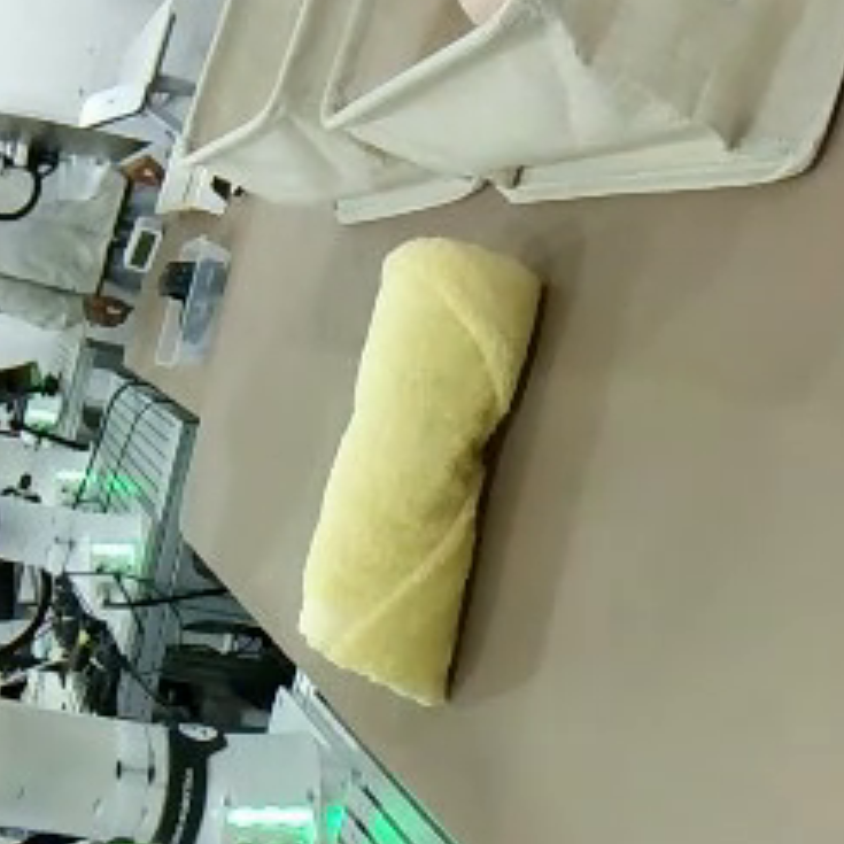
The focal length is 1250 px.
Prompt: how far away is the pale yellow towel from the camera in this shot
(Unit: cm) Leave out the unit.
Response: 58.5

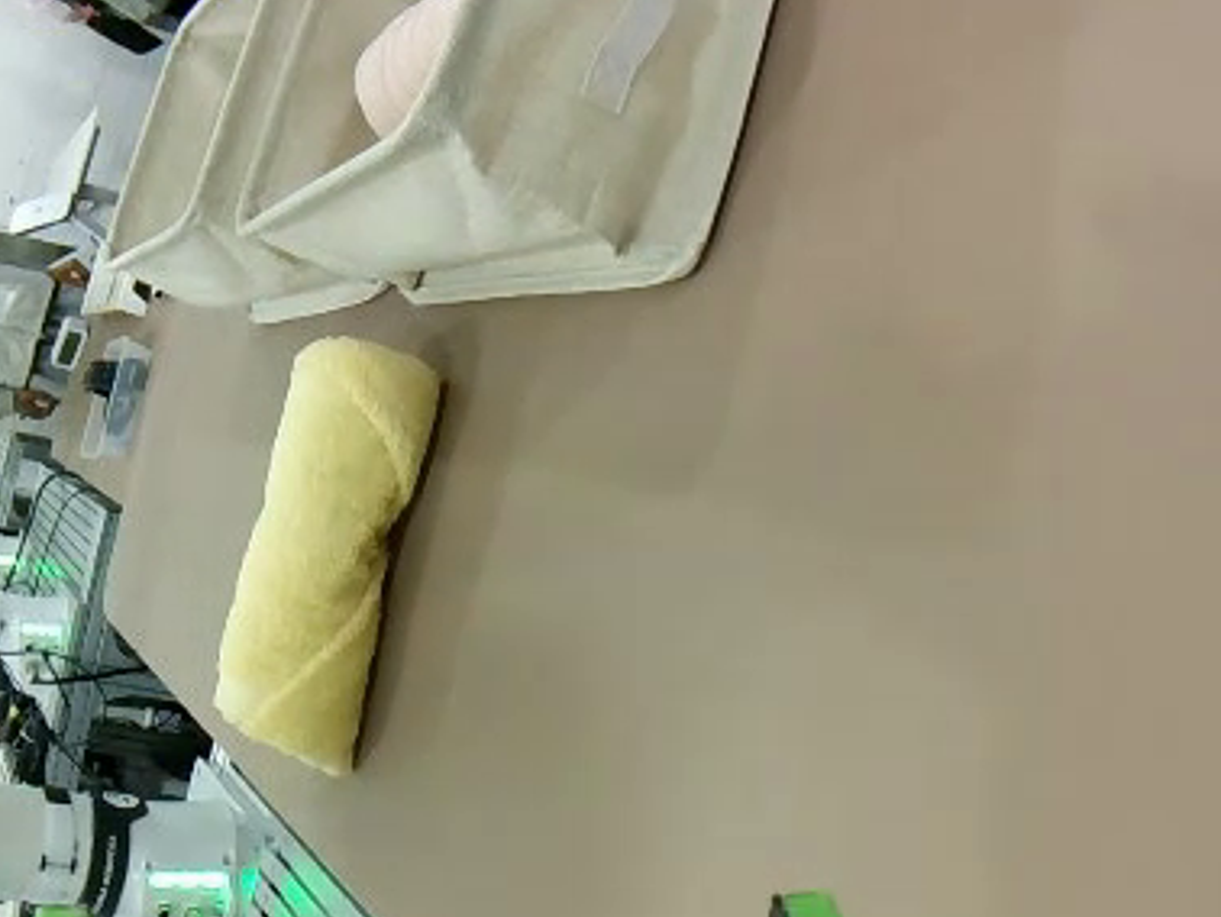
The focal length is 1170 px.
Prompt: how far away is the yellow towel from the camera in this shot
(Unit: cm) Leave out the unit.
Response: 58.5

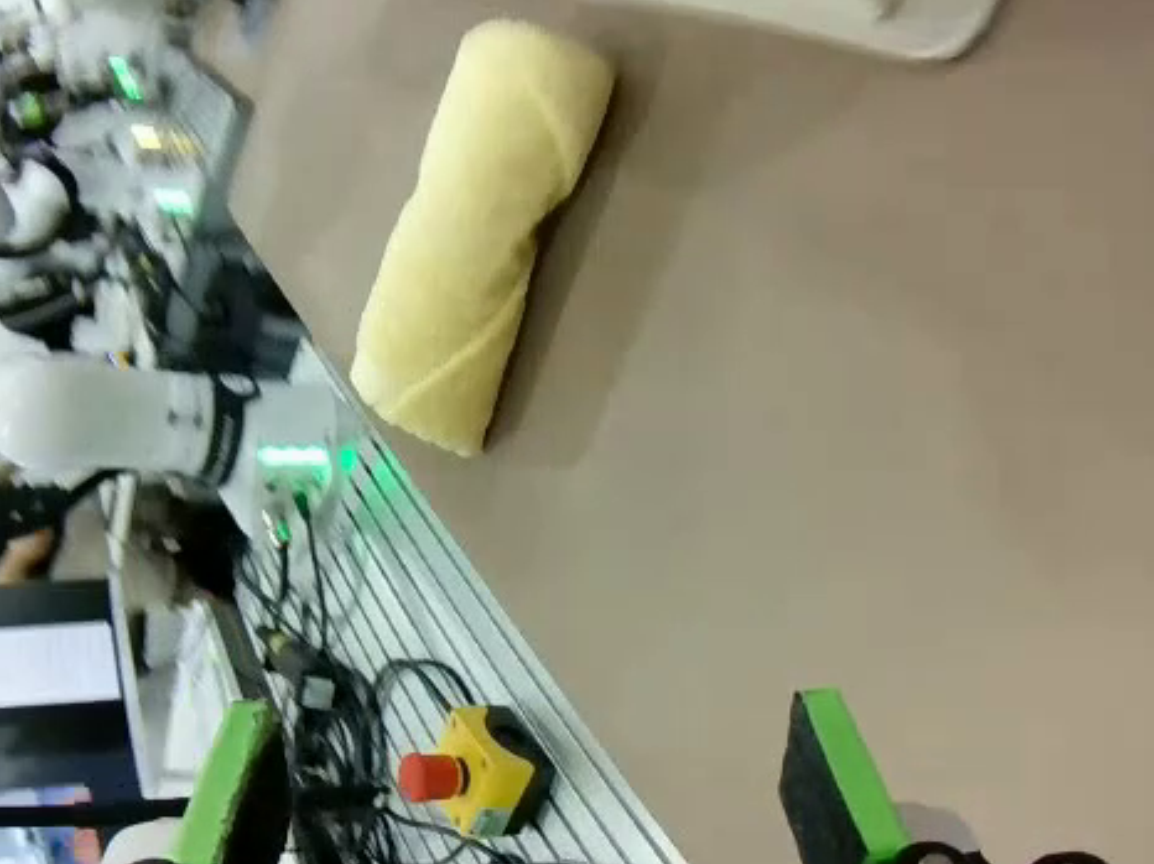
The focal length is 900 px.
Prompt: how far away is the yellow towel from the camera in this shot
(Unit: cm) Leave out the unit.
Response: 41.5

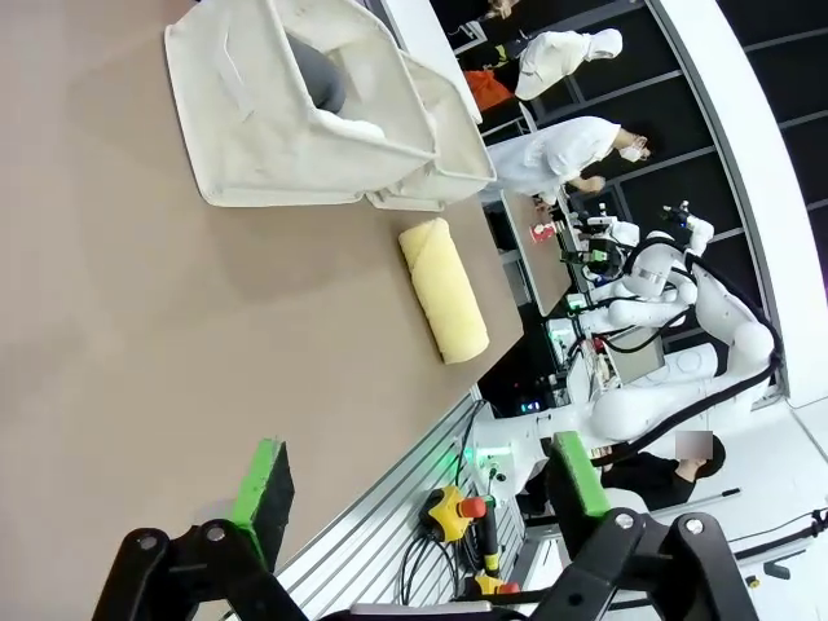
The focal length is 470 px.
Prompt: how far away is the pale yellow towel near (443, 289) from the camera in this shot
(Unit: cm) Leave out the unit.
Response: 66.8

